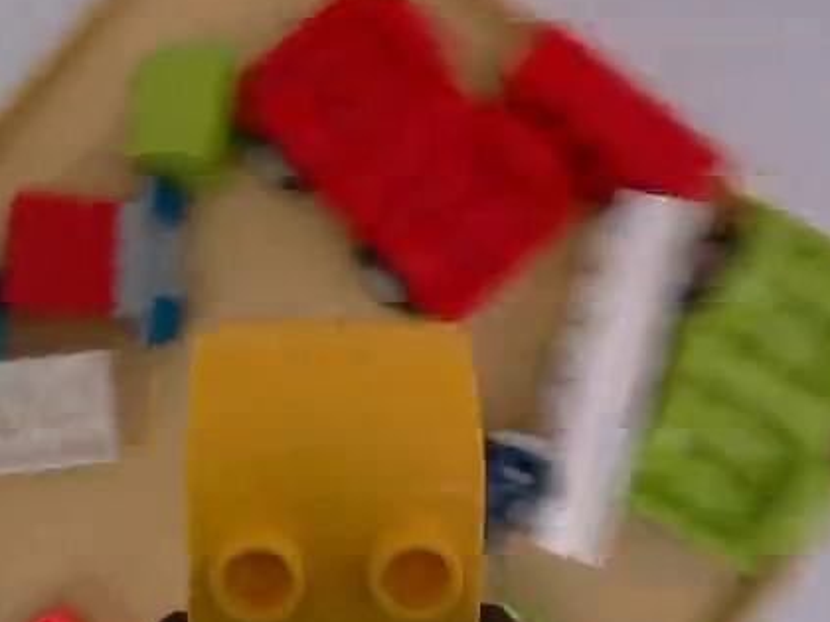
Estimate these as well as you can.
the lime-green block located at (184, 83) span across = 27 mm
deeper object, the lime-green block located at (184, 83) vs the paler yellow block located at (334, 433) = the lime-green block
